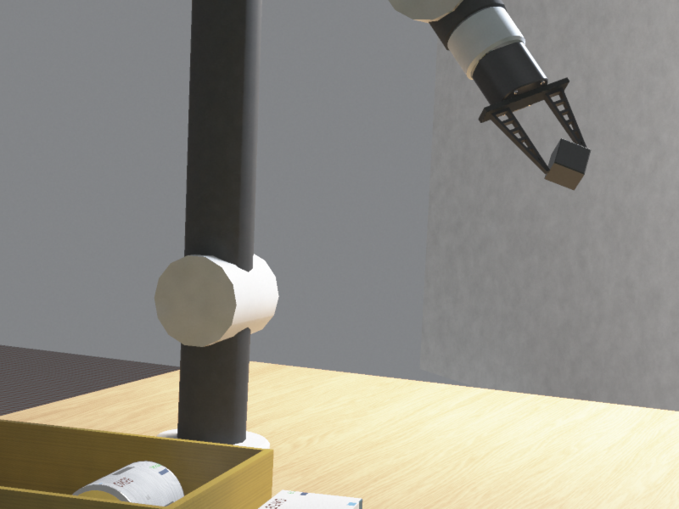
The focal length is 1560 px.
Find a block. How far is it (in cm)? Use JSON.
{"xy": [568, 164], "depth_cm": 154.9}
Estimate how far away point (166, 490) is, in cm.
138.7
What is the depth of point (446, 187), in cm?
646.3
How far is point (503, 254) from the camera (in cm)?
607.0
